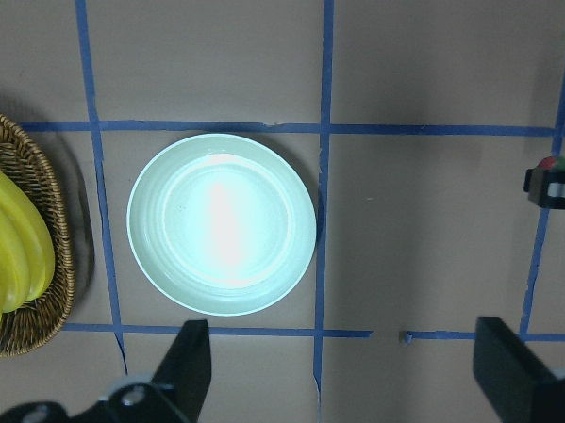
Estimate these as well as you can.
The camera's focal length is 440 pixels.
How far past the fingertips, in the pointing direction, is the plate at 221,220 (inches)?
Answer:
Estimated 12.4 in.
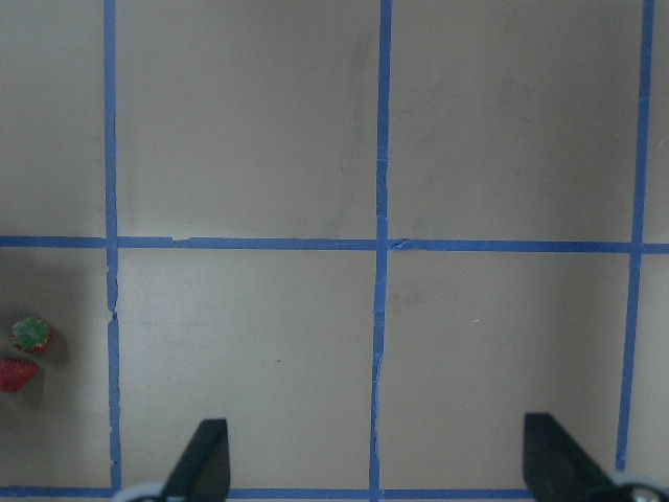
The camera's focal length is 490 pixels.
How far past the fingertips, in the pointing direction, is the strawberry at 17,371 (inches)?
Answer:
Estimated 10.0 in.
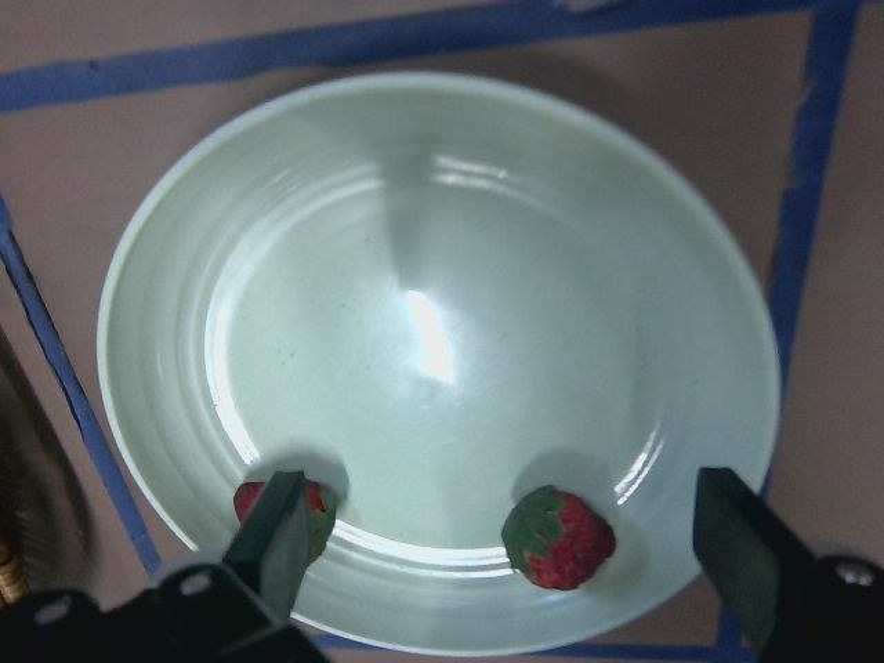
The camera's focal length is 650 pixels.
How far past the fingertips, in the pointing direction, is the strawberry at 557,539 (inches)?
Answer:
Estimated 1.5 in.
